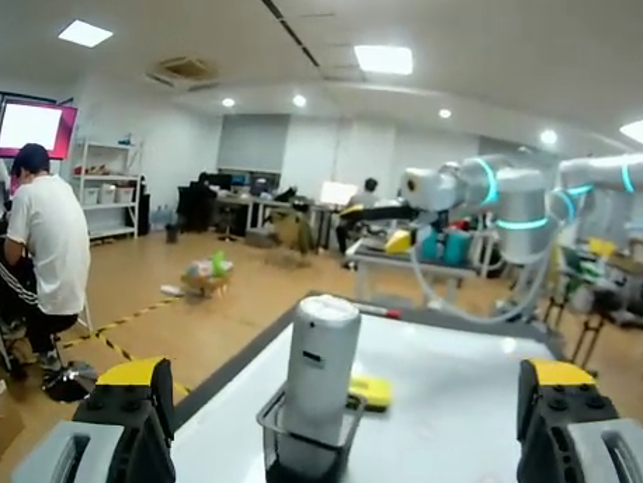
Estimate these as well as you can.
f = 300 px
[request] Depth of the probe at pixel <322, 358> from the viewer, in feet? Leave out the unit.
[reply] 0.6
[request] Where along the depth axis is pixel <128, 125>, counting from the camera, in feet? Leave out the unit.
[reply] 12.6
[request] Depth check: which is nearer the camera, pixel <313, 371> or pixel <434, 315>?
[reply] pixel <313, 371>
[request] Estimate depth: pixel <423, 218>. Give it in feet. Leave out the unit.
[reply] 1.6
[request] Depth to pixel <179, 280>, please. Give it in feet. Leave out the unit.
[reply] 9.3
